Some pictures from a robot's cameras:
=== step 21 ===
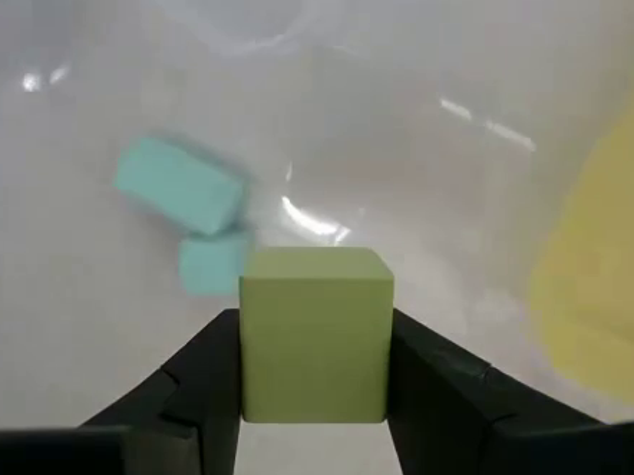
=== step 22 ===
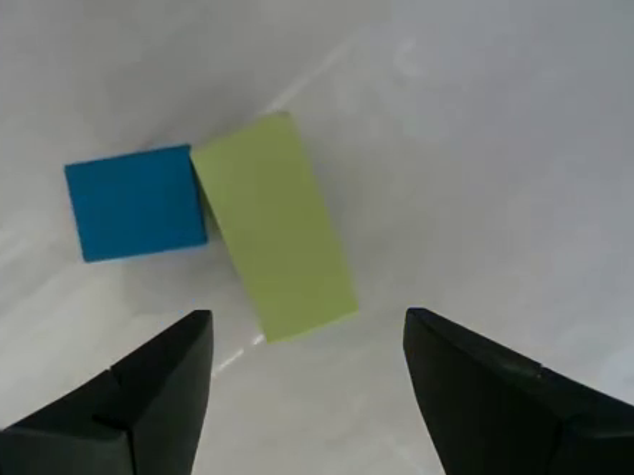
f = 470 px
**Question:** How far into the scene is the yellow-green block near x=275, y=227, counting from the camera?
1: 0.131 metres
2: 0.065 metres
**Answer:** 1

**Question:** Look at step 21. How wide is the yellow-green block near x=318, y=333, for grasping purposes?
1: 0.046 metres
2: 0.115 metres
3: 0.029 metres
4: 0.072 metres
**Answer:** 3

